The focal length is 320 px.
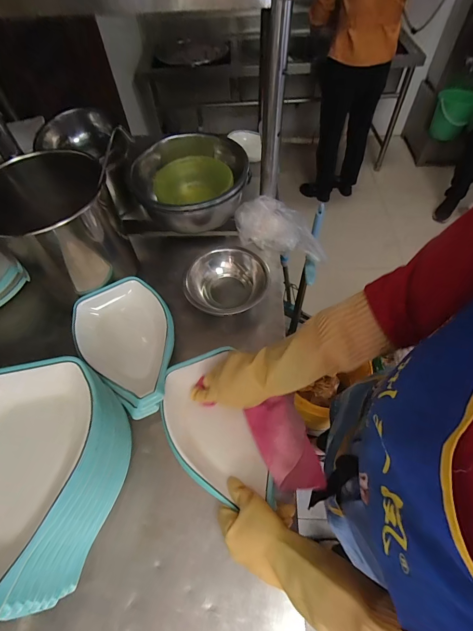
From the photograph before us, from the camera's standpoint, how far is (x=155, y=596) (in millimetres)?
401

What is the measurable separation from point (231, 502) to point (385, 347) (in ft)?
0.955

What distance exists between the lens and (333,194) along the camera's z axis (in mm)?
2318

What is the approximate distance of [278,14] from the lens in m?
0.454

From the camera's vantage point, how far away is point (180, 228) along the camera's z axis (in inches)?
28.24

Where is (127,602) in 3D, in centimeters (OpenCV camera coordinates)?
(-13.6, 35.9, 39.5)

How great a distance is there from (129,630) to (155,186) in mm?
767

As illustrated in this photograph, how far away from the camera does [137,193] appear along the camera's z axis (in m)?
0.627

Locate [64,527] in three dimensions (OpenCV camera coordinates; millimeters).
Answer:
(-201, 249, 370)

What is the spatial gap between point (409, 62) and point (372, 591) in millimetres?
2522

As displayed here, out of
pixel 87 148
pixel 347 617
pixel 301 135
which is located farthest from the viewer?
pixel 301 135

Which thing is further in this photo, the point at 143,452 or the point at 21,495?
the point at 143,452

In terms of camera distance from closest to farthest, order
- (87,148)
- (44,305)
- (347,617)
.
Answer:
1. (347,617)
2. (44,305)
3. (87,148)

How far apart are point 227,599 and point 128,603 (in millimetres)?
123

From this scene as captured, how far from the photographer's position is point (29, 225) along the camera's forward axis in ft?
1.871

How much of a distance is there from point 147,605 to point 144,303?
1.455ft

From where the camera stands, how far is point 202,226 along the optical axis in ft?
2.387

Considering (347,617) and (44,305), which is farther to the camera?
(44,305)

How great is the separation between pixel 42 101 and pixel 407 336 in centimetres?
155.7

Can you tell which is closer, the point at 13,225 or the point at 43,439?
the point at 43,439

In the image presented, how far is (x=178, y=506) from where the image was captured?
0.465 metres

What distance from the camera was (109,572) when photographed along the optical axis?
0.409 meters

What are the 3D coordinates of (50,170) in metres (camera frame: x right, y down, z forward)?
(-0.335, -0.261, 0.569)
